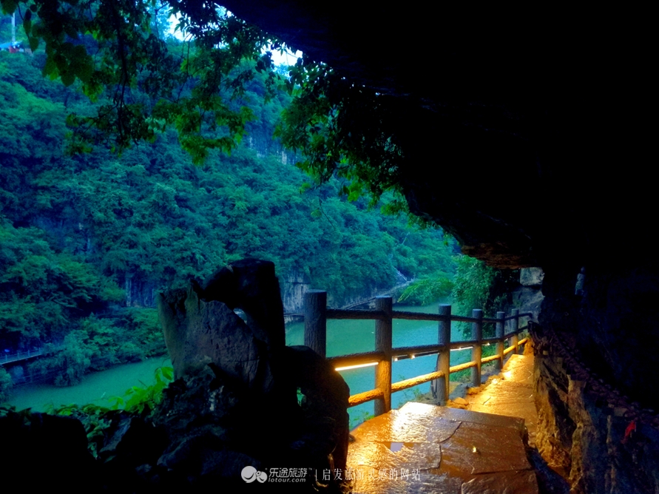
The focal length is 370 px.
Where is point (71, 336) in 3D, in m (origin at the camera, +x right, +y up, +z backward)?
(-11.81, -4.08, -17.04)

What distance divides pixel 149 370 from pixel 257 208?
13919mm

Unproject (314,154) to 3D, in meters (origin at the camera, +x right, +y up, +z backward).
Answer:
(-0.20, 1.24, -5.00)

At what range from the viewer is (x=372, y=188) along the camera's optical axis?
543 centimetres

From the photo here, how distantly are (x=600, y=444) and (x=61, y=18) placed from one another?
389cm

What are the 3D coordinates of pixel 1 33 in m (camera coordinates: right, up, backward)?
(-22.63, 14.74, -25.73)

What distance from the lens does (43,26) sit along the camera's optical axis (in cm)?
185

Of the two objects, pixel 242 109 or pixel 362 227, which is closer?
pixel 242 109

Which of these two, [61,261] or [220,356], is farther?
[61,261]

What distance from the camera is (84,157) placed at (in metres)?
23.6

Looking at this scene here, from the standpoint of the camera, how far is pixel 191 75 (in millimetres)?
3741

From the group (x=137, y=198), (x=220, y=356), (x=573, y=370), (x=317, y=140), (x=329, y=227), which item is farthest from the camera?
(x=329, y=227)

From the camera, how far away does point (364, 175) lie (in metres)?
5.18

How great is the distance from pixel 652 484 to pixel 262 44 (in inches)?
178

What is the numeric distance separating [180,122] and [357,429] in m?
3.51

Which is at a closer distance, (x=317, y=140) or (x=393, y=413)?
(x=393, y=413)

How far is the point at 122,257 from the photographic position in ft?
70.2

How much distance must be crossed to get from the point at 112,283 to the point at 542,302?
22.1m

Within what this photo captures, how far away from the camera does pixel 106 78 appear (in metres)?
3.18

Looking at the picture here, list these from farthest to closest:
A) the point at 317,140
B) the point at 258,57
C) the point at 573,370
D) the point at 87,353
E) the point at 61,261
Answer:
the point at 61,261 > the point at 87,353 > the point at 317,140 > the point at 258,57 > the point at 573,370

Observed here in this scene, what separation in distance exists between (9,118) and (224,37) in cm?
2475

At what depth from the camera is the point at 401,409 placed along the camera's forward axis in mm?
3445

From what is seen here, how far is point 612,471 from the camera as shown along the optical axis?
2.13 meters
